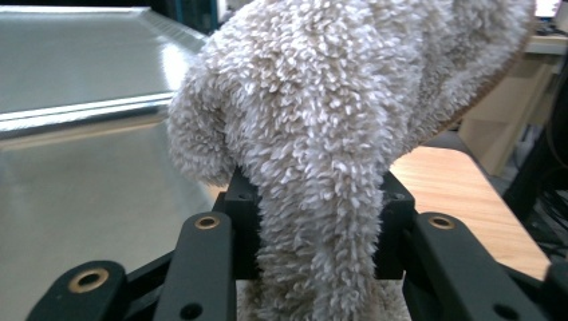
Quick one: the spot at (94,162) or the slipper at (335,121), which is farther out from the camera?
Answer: The spot at (94,162) is deeper.
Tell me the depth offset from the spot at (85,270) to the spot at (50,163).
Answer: The spot at (50,163) is 37.0 cm farther back.
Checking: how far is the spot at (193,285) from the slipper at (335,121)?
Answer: Roughly 4.7 cm in a straight line.
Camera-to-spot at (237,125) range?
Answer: That's 8.0 cm.
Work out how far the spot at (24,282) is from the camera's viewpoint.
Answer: 26.1 cm, roughly.
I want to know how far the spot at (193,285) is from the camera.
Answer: Estimated at 5.3 cm.
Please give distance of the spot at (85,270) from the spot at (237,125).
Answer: Looks like 4.7 cm.
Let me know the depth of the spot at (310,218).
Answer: Depth: 7.1 cm.
